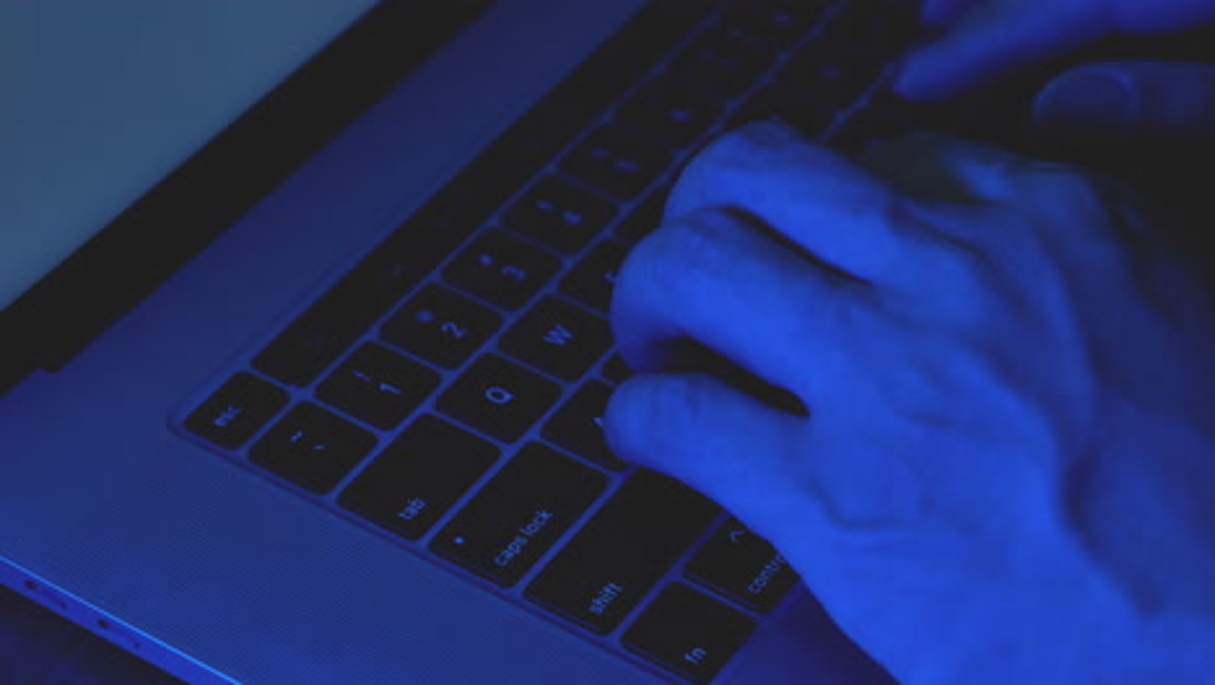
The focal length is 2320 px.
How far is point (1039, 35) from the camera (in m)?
0.559
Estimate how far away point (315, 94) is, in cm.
54.3
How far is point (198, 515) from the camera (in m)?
0.474
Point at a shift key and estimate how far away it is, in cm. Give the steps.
Position in the image: (624, 551)
Endpoints: (556, 611), (694, 491)
Apparent span = √((694 - 556)² + (611 - 491)²) = 183 px
True span ≈ 3.7 cm
Depth = focal length × true span / apparent span = 2320 × 3.7 / 183 = 46.9 cm
